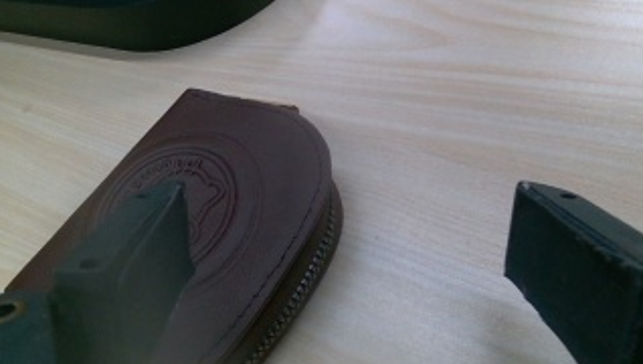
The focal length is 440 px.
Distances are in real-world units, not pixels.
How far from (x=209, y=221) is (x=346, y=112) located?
0.076m

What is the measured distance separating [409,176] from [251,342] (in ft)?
0.259

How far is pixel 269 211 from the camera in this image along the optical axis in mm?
134

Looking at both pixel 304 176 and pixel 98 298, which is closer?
pixel 98 298

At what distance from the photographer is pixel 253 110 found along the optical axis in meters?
0.159

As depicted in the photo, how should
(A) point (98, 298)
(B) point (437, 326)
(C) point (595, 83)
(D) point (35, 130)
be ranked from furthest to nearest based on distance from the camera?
(D) point (35, 130) > (C) point (595, 83) > (B) point (437, 326) > (A) point (98, 298)

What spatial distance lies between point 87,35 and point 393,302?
0.224m

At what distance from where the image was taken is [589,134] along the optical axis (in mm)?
153

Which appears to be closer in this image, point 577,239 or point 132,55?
point 577,239

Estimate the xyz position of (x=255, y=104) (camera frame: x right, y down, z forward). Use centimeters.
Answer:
(-2.4, -2.9, 16.1)

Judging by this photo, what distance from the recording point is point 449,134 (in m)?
0.165

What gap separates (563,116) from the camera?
0.520 feet

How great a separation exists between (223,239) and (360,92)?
0.295ft

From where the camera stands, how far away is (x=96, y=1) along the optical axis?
0.279m

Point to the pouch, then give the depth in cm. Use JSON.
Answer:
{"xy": [225, 187], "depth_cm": 14.2}

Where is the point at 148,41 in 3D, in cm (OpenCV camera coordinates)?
(-9.2, -7.5, 22.9)

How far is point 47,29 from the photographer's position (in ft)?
0.842

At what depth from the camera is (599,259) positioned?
2.82 inches
